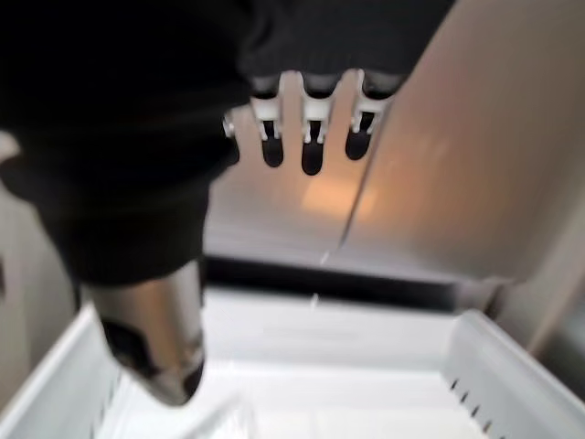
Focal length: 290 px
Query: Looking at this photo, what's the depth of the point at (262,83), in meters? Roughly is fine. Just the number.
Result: 0.12
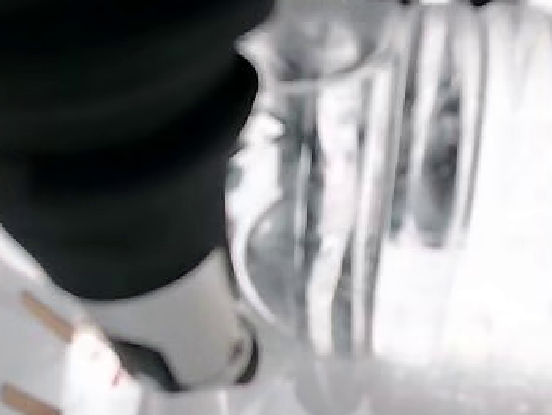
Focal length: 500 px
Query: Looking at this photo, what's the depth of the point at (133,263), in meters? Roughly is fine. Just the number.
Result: 0.07
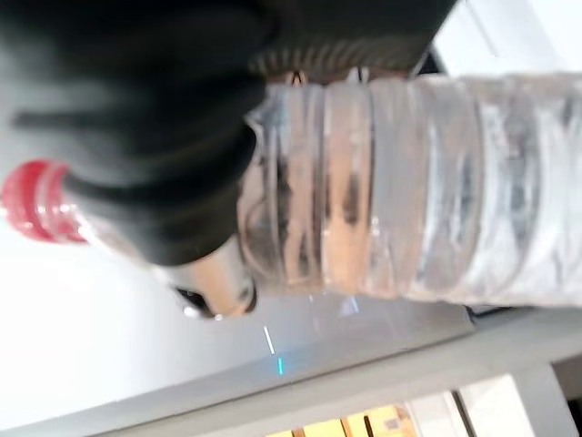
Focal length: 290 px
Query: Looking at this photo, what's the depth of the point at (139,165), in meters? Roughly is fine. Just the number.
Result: 0.06
